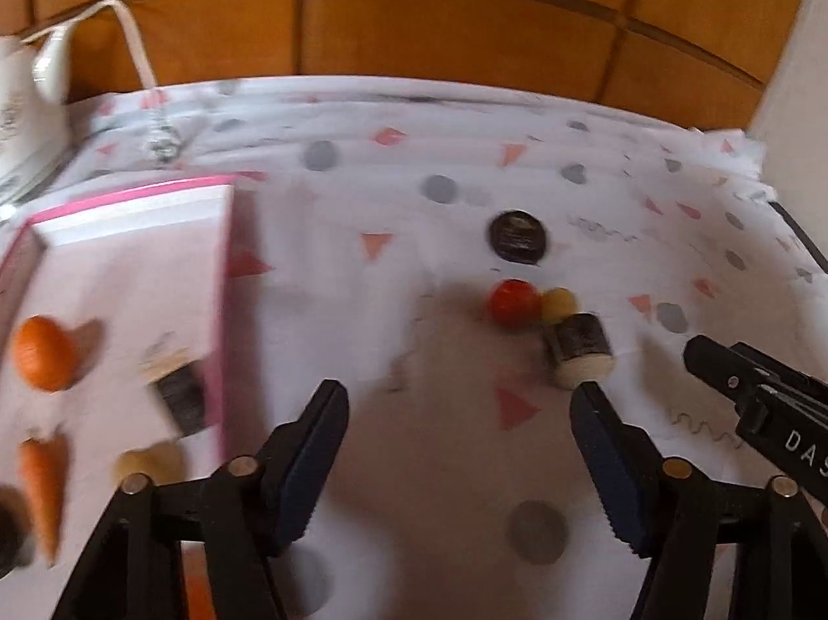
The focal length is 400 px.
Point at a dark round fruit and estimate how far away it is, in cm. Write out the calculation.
Pixel: (517, 236)
Opposite edges: (486, 232), (548, 241)
Apparent size = √((548 - 486)² + (241 - 232)²) = 63 px
True size ≈ 4.2 cm
Distance = focal length × true size / apparent size = 400 × 4.2 / 63 = 26.7 cm
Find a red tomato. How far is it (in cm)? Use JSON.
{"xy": [512, 301], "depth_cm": 21.7}
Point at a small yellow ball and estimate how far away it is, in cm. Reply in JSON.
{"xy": [558, 302], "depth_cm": 22.3}
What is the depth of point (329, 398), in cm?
10.4
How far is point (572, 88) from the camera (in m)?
0.47
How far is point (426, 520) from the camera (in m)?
0.14
